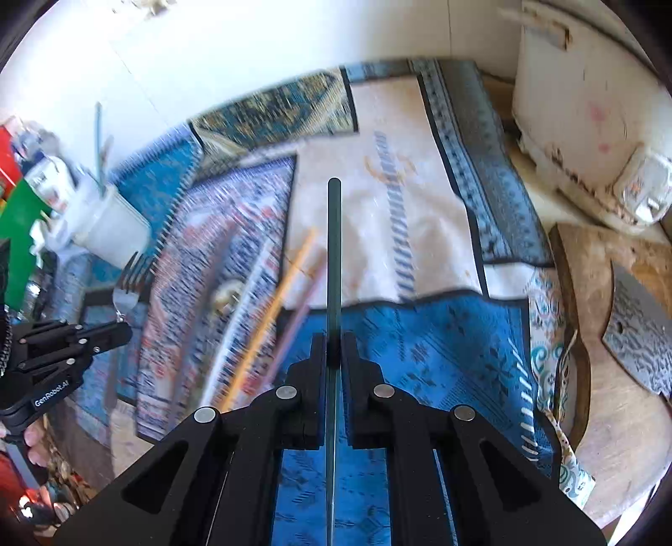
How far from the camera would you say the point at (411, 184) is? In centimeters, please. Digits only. 22.8
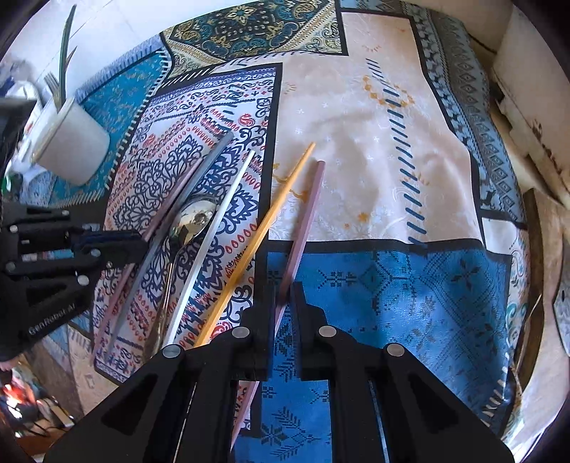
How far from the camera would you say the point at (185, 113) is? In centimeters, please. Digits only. 18.7
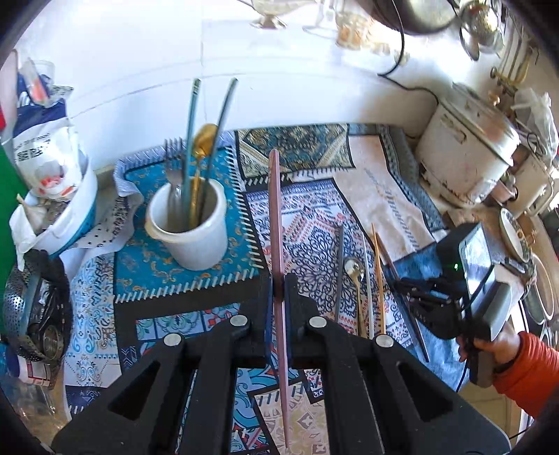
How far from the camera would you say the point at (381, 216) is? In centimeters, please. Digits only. 36.5
